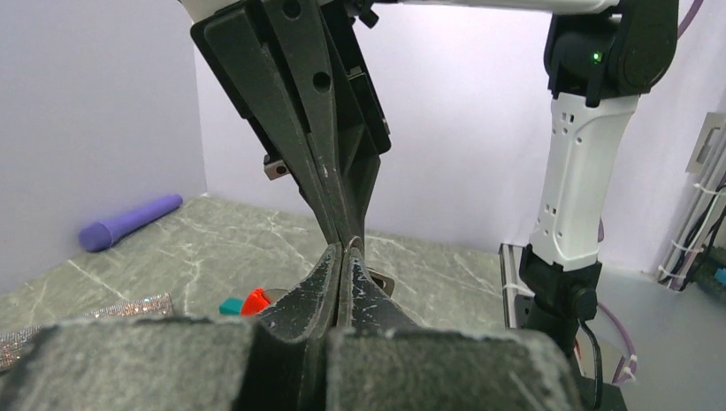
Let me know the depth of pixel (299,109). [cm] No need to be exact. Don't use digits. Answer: Seventeen centimetres.
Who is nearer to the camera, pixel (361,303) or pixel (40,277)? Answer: Pixel (361,303).
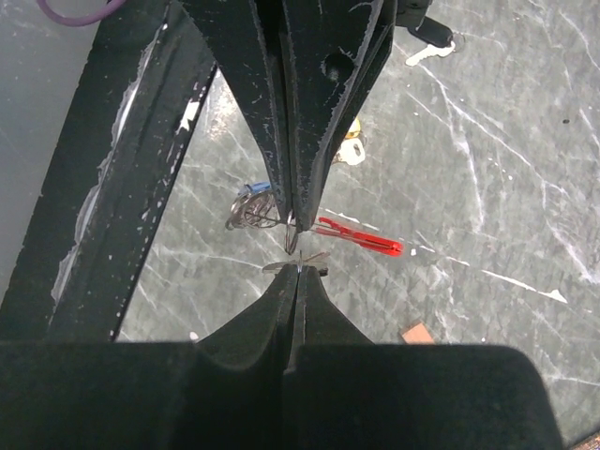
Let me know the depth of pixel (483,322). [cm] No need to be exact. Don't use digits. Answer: Forty-three centimetres.
